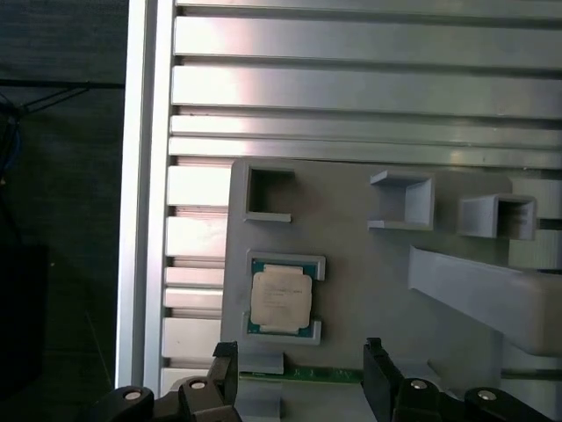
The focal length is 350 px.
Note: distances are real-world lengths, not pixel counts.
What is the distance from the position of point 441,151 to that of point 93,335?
3.933 ft

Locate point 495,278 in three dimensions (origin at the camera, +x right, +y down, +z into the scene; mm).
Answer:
(98, 29, 157)

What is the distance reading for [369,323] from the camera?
0.266m

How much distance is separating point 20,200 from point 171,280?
1.148 metres

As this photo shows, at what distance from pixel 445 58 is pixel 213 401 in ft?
0.957

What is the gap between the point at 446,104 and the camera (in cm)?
27.4

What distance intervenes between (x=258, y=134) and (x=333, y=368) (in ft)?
0.620

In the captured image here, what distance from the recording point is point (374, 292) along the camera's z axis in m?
0.266

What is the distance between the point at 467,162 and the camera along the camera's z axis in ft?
0.896

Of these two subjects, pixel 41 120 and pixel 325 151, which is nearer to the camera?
pixel 325 151

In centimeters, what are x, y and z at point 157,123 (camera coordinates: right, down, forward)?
(-9.6, -7.2, 27.5)

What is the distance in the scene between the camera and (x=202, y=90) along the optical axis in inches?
10.82

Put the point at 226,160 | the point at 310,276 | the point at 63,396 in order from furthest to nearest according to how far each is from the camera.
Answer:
the point at 63,396 → the point at 226,160 → the point at 310,276

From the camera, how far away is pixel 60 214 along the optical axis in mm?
1128

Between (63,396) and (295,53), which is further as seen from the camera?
(63,396)

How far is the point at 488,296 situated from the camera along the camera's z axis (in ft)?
0.531

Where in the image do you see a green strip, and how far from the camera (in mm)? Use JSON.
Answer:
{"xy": [307, 374], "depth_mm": 251}

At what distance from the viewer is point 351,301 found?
266 mm

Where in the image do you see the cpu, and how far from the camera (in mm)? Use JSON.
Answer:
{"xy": [282, 295], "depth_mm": 251}
